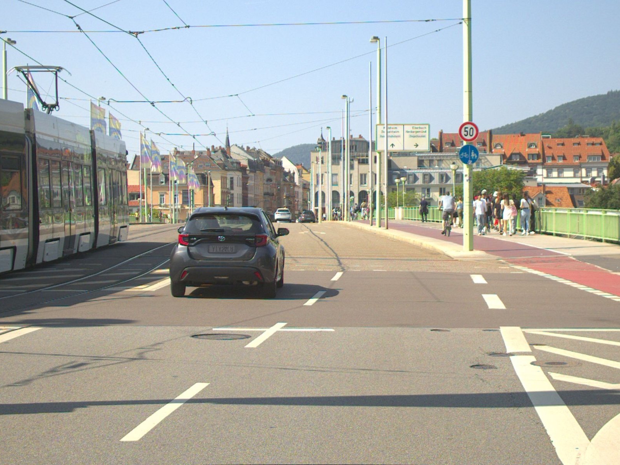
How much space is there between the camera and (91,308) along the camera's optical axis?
18914 millimetres

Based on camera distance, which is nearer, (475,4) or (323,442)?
(323,442)

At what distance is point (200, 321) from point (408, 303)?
4424 millimetres

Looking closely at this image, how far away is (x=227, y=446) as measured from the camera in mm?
8437

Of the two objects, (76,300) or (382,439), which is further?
(76,300)

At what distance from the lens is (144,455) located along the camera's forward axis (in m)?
8.06

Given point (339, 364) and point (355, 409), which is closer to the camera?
point (355, 409)

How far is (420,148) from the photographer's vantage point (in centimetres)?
7453

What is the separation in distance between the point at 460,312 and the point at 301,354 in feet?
19.6

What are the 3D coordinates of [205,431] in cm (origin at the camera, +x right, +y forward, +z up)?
(-71, 906, -135)

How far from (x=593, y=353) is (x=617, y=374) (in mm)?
1619

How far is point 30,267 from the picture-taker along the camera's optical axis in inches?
1182

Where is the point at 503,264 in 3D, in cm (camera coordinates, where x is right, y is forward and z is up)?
(477, 3272, -79)

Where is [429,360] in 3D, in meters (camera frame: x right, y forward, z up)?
(1.20, 13.42, -1.28)

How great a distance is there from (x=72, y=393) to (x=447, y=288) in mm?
14338

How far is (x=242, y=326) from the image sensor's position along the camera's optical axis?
16.6 metres

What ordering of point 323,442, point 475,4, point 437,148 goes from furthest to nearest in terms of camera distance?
point 437,148 → point 475,4 → point 323,442

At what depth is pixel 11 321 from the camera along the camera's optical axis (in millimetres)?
16972

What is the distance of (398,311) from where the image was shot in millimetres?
19220

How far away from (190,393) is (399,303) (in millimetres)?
9962

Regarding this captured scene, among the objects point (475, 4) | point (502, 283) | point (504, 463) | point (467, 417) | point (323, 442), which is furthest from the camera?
point (475, 4)

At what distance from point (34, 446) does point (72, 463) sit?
716 millimetres

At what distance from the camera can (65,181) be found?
31.3m
